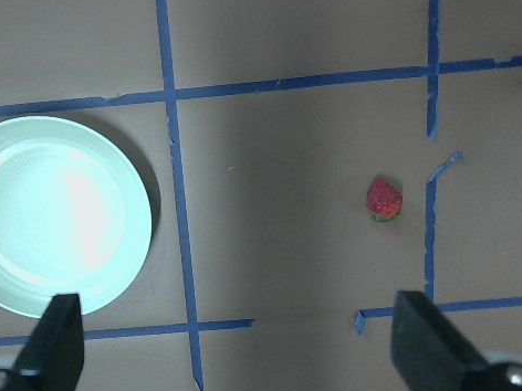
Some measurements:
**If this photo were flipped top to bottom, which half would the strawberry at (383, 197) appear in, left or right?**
right

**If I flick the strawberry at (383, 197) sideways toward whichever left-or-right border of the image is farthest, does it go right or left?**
left

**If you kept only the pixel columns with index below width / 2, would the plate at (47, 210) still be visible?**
yes

